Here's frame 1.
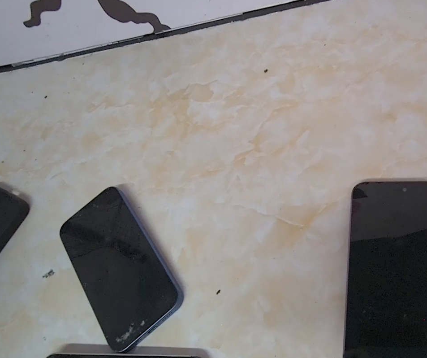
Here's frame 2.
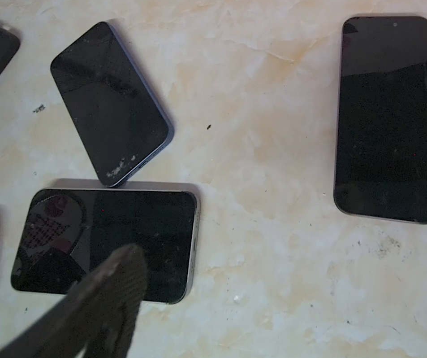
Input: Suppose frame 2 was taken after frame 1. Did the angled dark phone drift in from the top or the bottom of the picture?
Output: The bottom
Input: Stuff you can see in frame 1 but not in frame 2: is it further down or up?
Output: Up
